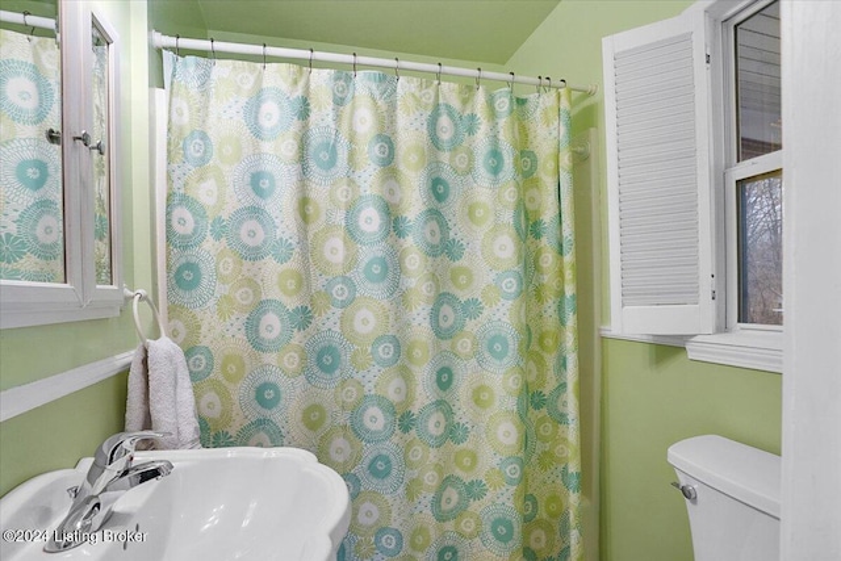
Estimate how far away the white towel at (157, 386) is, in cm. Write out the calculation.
Opposite edges: (162, 336), (162, 449)
Real span ≈ 27.6 cm
Span in pixels = 449 - 336 = 113 px
Focal length ≈ 400 px
Depth = focal length · real span / span in pixels = 400 · 27.6 / 113 = 97.7 cm
